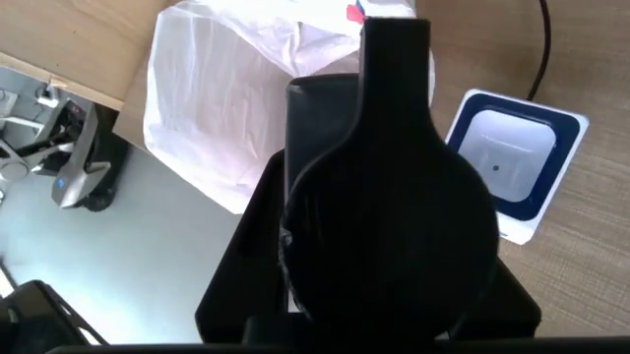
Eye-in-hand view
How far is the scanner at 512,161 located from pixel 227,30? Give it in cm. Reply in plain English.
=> Measured point to point, the scanner at 512,161 and pixel 227,30 are 35.0 cm apart.
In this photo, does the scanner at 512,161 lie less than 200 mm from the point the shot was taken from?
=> no
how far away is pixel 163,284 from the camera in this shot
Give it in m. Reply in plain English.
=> Seen from the camera, pixel 163,284 lies at a depth of 1.490 m.
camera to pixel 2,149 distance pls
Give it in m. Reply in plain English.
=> The range from the camera to pixel 2,149 is 1.423 m.
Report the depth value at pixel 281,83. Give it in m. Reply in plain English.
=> The estimated depth of pixel 281,83 from the camera is 0.438 m.
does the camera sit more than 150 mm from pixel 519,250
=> yes
